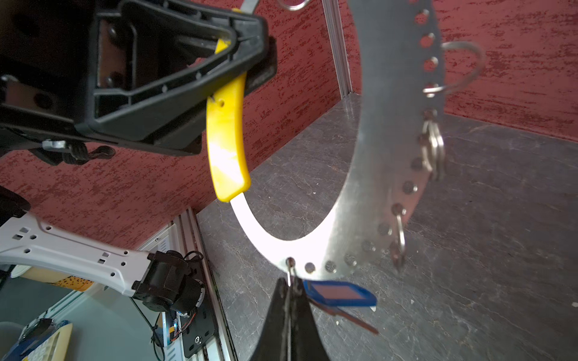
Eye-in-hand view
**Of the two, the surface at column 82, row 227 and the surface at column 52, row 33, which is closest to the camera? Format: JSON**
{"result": "surface at column 52, row 33"}

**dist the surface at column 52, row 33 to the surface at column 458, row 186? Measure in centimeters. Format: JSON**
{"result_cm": 55}

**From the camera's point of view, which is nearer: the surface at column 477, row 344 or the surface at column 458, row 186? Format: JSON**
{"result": "surface at column 477, row 344"}

